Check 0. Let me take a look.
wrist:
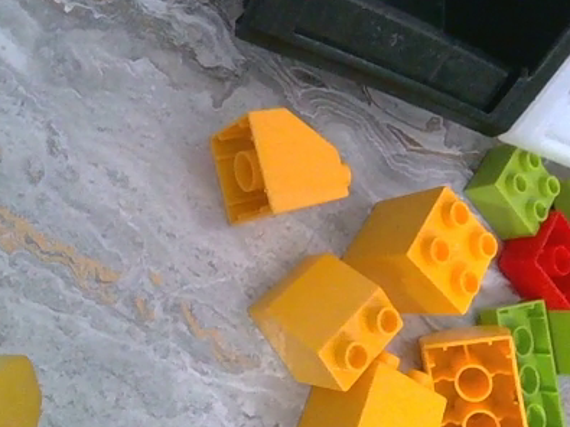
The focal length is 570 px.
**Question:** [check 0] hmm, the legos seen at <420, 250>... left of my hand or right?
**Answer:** right

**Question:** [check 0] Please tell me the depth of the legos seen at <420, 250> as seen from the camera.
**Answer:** roughly 18.4 cm

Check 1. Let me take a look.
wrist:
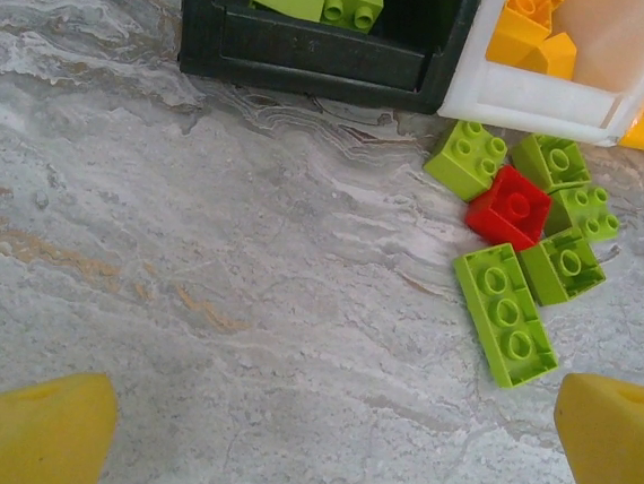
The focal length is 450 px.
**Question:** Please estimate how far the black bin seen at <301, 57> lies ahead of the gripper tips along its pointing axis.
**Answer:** roughly 13.1 cm

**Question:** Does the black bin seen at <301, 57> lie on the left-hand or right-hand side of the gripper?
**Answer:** left

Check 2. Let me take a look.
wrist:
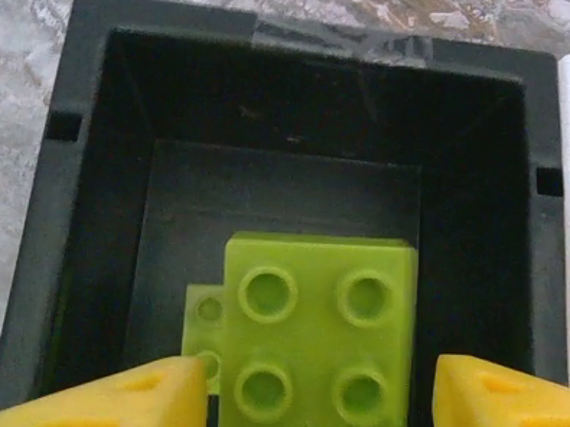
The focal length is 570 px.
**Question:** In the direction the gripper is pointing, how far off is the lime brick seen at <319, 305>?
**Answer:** roughly 0.8 cm

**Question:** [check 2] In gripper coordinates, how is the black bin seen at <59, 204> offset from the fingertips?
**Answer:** 5.4 cm left; 1.6 cm up; 3.4 cm forward

